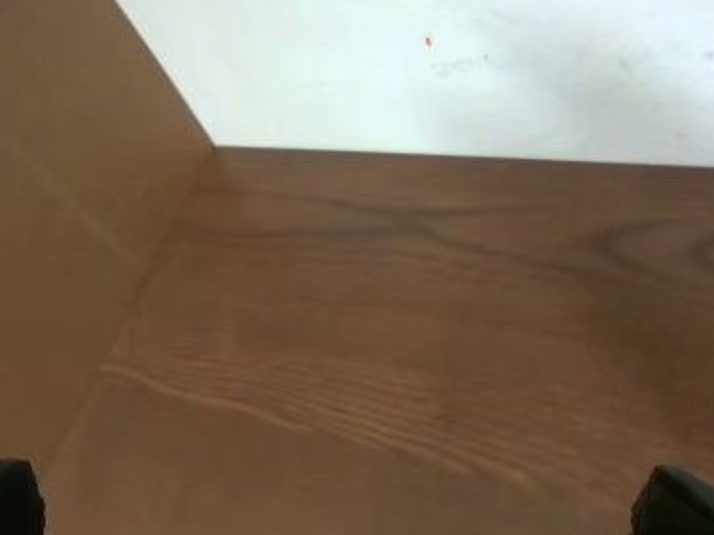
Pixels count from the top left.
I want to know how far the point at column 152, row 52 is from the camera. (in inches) 31.1
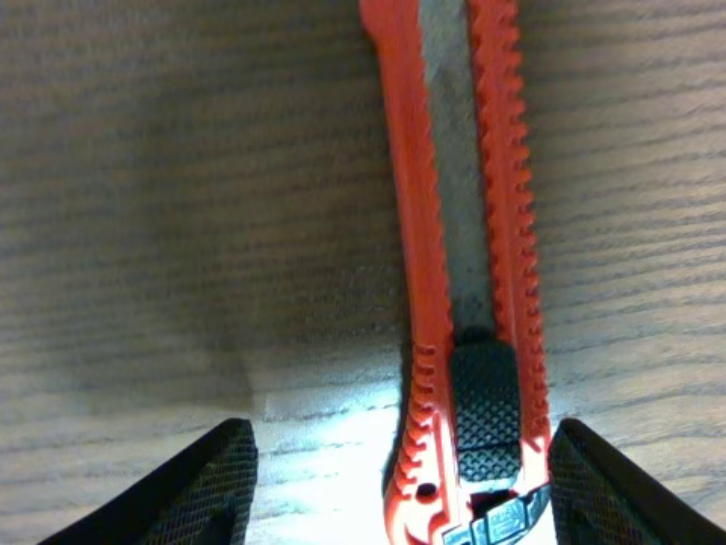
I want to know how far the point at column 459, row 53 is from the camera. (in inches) 3.3
